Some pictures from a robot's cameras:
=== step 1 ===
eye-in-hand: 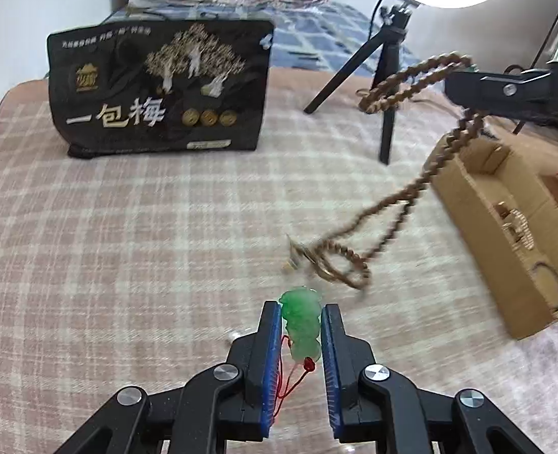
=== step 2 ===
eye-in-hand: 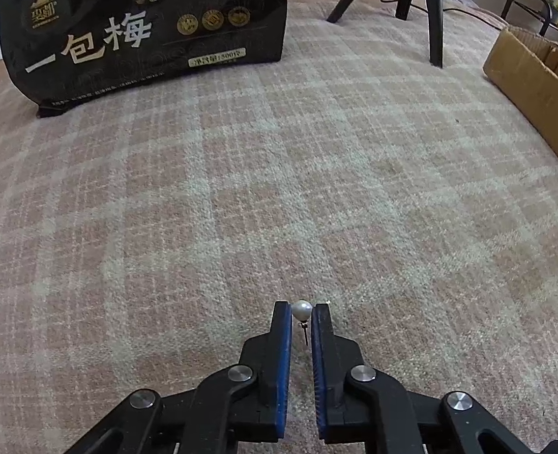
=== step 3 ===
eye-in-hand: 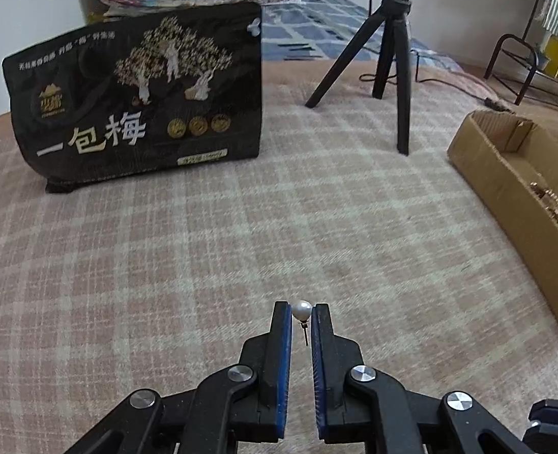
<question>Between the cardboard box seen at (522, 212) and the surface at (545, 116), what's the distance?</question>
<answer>That's roughly 1971 mm.</answer>
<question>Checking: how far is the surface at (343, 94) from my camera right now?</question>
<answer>Roughly 405 mm from the viewpoint.</answer>
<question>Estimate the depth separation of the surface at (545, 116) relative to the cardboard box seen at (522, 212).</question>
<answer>1131 mm more distance.</answer>
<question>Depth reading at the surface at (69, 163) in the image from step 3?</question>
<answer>I'd say 243 mm.</answer>
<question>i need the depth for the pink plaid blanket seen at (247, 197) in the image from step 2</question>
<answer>164 mm.</answer>
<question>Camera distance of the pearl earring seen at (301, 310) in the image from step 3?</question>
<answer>Roughly 119 mm from the viewpoint.</answer>
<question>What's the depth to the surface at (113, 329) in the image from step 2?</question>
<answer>I'd say 124 mm.</answer>
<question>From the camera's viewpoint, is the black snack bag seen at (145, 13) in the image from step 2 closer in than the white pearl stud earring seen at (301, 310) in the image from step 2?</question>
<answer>no</answer>
